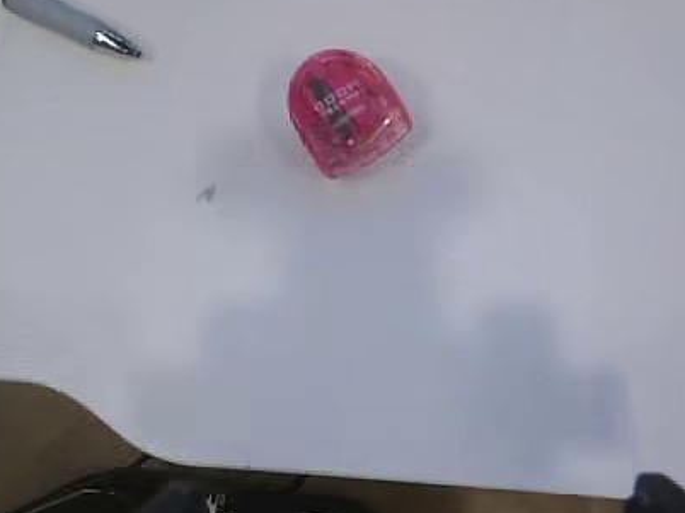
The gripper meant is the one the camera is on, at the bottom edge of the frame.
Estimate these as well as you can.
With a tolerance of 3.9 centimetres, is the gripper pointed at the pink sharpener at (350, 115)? Yes.
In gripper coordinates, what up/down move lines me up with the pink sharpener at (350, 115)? Up: 2.0 centimetres.
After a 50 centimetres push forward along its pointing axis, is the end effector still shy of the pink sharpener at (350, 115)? No.
